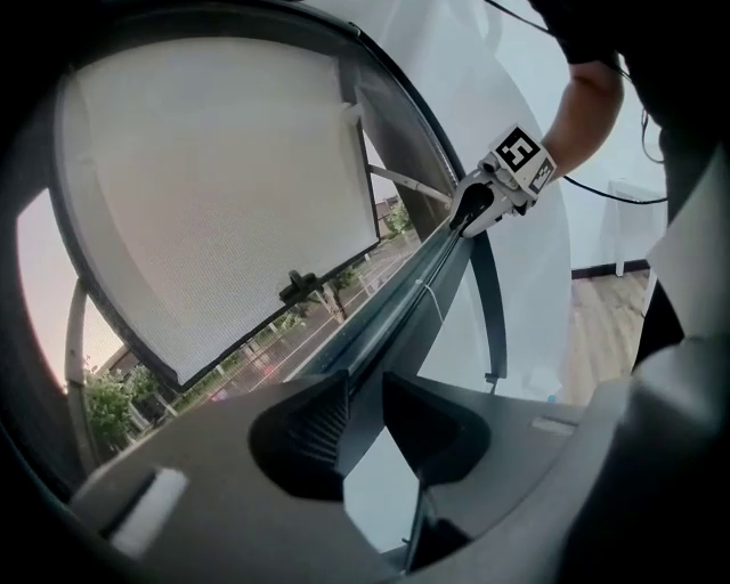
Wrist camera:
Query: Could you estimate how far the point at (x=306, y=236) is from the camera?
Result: It's about 47.4 cm away.
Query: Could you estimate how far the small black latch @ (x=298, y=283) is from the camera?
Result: It's about 45.9 cm away.
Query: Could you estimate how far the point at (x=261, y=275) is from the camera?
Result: It's about 39.7 cm away.
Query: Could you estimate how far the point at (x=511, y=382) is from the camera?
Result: It's about 68.5 cm away.
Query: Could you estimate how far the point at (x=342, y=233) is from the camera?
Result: It's about 57.2 cm away.
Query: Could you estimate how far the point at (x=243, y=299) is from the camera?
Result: It's about 36.9 cm away.
